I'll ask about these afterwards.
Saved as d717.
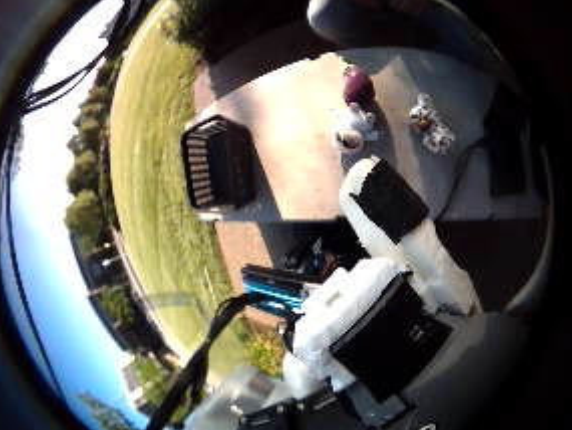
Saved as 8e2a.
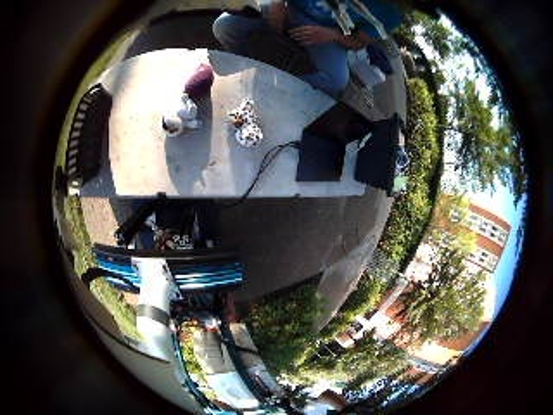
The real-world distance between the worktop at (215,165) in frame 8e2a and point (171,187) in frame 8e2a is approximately 0.18 meters.
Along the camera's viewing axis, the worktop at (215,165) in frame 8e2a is 0.43 meters out.
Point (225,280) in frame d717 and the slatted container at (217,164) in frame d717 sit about 1.66 meters from each other.
